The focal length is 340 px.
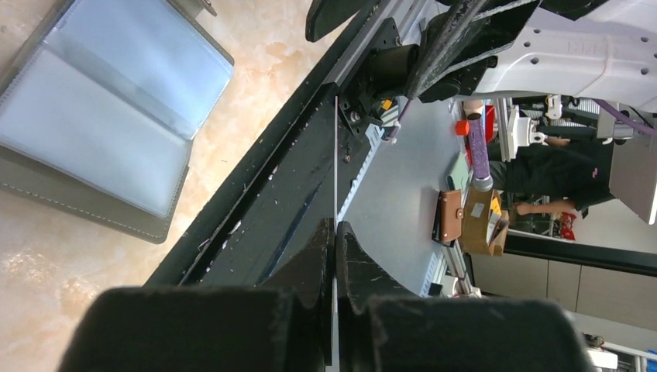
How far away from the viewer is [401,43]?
1.689 feet

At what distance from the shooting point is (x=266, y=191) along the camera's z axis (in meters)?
0.317

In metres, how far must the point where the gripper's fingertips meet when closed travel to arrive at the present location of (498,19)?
0.127

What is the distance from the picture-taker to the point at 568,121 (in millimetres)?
1215

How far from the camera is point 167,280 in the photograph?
0.814 ft

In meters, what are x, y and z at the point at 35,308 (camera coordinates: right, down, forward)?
(-0.165, 0.068, 0.183)

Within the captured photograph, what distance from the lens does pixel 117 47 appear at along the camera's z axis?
0.644 ft

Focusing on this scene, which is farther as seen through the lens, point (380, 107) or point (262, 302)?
point (380, 107)

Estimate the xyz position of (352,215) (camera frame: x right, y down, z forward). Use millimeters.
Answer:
(24, 38, 444)

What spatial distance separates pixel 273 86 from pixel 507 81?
252mm

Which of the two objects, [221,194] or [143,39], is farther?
[221,194]

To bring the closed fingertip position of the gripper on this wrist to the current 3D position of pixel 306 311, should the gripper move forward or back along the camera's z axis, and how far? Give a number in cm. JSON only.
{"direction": "back", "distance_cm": 10.7}

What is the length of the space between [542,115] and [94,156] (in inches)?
56.38

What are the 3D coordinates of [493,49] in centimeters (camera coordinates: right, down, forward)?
(7.9, -6.7, 16.4)

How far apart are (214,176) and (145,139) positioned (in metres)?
0.072

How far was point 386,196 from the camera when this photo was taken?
523mm

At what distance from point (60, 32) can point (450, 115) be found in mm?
719

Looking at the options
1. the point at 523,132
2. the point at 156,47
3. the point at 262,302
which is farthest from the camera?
the point at 523,132

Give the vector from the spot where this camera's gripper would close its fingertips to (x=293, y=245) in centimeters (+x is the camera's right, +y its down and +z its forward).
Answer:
(-4.2, 4.2, 19.8)

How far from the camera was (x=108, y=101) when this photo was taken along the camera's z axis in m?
0.192

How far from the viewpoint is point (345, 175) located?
42.0cm

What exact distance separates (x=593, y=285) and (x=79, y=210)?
2.249m

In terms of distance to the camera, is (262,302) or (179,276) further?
(179,276)

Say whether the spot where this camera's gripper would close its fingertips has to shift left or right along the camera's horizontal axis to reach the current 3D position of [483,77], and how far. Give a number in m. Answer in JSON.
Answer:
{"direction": "right", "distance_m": 0.162}

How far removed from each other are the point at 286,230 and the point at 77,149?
0.203 meters

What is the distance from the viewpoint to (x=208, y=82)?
0.243 m

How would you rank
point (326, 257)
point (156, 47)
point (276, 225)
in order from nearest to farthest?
point (326, 257) < point (156, 47) < point (276, 225)
